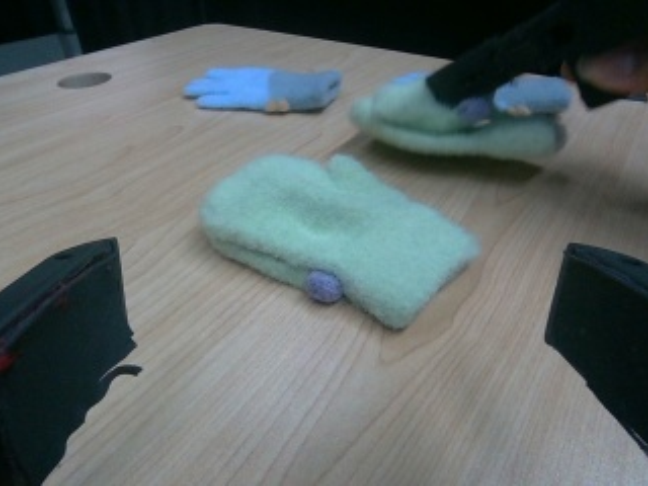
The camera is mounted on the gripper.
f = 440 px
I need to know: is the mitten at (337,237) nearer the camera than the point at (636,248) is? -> yes
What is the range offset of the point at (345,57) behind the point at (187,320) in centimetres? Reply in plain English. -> 29.4 centimeters more distance.
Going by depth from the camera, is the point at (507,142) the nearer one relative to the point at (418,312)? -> no
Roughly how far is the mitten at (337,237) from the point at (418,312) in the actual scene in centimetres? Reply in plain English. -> Somewhere around 4.4 centimeters.
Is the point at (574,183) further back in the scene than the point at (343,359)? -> yes
